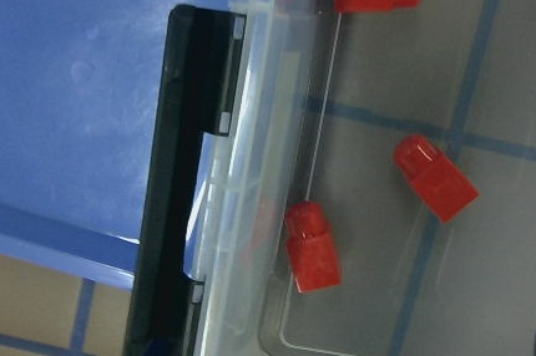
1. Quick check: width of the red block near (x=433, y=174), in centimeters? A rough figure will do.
3
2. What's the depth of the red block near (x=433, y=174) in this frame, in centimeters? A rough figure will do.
37
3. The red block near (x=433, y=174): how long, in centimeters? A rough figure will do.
6
